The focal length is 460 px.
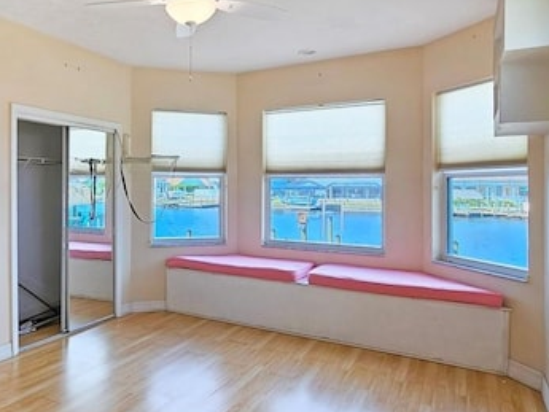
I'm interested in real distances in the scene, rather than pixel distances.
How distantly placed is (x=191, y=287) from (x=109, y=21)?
2797 mm

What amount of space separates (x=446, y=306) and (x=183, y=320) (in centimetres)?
254

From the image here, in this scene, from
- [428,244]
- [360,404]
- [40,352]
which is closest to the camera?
[360,404]

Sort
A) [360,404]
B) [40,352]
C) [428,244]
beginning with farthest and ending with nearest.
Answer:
[428,244]
[40,352]
[360,404]

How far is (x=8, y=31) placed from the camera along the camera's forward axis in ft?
11.4

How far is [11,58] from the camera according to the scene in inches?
138

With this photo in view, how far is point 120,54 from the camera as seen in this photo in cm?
451

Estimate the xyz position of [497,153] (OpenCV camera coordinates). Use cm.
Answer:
(171, -40, 395)

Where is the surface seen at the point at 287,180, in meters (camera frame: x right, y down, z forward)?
(0.11, -0.28, 5.29)

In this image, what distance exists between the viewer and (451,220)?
177 inches

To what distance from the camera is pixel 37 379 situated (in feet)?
10.1

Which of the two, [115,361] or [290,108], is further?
[290,108]

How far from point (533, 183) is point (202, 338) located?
295 cm

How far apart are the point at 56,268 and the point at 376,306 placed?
302 centimetres

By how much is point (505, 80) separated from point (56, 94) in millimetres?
3470

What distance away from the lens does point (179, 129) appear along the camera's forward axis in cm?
522

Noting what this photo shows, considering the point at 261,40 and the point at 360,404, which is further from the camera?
the point at 261,40

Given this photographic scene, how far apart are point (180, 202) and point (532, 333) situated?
3.52m

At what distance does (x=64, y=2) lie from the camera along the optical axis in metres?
3.22

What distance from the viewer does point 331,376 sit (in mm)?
3516

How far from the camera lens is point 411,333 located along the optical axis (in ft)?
13.3

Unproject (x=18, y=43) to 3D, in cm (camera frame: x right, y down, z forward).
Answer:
(-212, -135, 357)
